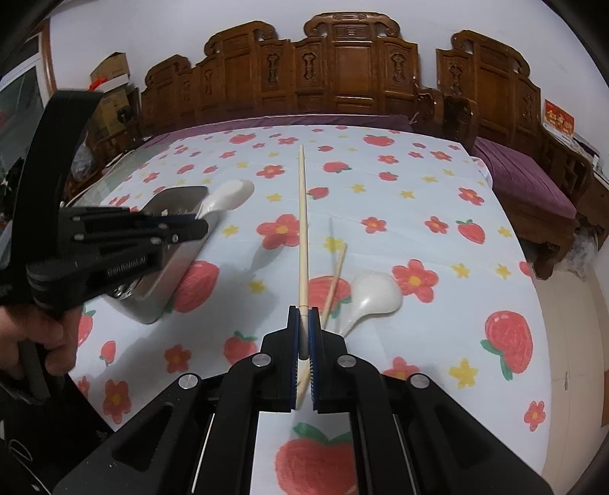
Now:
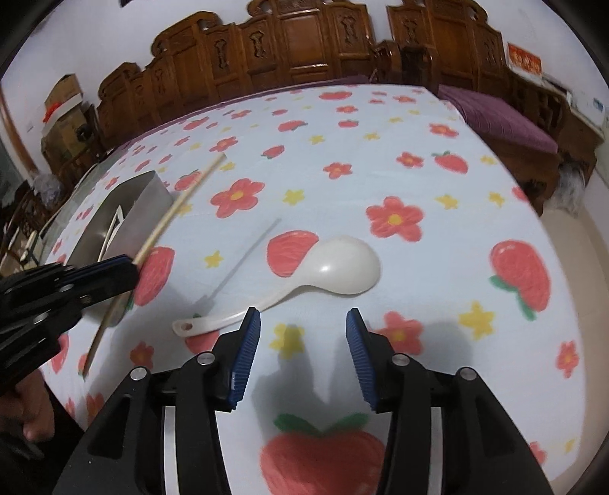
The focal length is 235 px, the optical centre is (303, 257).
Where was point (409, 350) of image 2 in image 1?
hidden
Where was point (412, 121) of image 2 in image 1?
[444, 182]
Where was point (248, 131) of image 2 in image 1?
[294, 162]
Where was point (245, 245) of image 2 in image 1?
[287, 280]
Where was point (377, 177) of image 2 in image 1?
[406, 238]
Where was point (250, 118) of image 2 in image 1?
[296, 148]
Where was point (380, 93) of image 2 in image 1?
[420, 146]
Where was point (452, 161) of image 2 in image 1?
[472, 230]
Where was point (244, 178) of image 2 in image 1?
[290, 213]
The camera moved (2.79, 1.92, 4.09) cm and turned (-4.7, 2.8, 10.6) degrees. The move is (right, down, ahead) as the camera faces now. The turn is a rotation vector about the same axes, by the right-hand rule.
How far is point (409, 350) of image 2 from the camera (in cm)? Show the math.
Match in image 1: hidden, so can't triangulate
Depth by eye ≈ 13.7 cm
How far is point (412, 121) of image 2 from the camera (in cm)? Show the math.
Match in image 1: (444, 182)
Lens distortion: too large to triangulate
Depth by eye ≈ 32.4 cm
